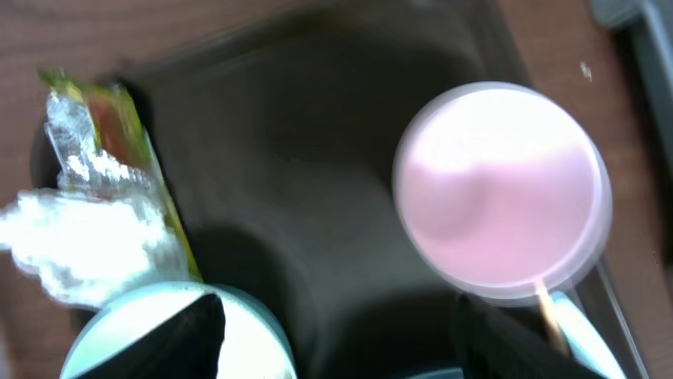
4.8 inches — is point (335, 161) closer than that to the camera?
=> no
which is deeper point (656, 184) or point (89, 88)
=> point (656, 184)
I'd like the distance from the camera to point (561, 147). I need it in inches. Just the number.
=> 5.2
